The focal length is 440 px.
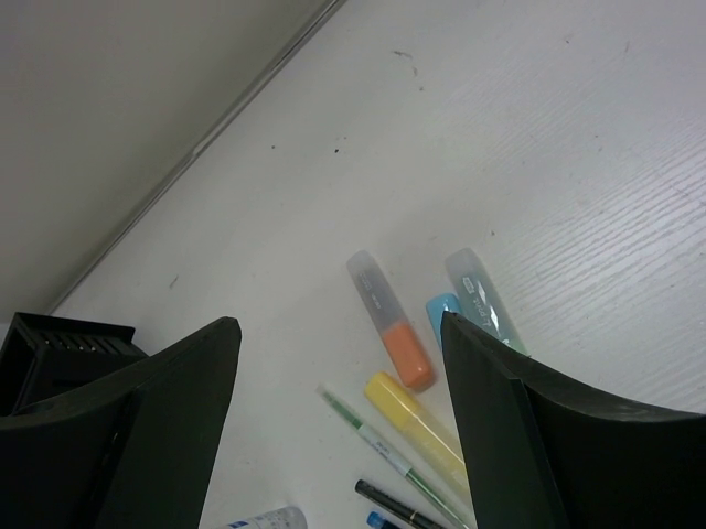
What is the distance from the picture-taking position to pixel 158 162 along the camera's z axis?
1.968ft

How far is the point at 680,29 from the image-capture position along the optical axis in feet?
0.895

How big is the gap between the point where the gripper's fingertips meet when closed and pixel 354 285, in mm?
220

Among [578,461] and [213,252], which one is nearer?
[578,461]

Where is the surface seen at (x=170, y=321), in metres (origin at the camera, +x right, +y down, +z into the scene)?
(-0.216, 0.063, 0.509)

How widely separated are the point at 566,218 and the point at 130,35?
46.4cm

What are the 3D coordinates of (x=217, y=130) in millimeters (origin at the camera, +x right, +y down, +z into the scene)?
(-175, -175, 554)

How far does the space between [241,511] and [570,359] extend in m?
0.305

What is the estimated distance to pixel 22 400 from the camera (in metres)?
0.383

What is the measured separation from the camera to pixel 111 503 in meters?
0.072

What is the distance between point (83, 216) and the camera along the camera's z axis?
62.6cm

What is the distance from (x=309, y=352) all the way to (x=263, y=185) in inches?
7.67

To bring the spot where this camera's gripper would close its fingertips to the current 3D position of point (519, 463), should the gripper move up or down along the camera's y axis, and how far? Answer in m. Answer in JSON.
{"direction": "down", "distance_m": 0.017}

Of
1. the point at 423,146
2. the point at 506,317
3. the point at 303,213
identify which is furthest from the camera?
the point at 303,213

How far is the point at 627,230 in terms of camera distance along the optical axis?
10.32 inches

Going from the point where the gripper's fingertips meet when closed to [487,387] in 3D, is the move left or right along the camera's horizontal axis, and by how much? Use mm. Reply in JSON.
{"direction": "right", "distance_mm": 35}

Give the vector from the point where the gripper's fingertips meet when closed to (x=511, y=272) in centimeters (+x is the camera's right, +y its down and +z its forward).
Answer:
(11.2, -1.6, 14.7)

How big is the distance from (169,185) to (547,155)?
485mm

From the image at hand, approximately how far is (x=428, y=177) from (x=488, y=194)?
54 mm

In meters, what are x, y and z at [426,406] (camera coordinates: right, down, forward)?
(0.050, 0.097, 0.306)

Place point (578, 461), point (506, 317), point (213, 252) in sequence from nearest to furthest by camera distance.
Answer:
point (578, 461)
point (506, 317)
point (213, 252)

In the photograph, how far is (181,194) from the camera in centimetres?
56.5

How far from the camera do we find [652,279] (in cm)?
24.9

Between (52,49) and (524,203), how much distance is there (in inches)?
18.95

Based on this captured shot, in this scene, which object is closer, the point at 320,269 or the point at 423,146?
the point at 423,146

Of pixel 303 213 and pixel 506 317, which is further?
pixel 303 213

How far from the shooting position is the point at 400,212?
0.360 m
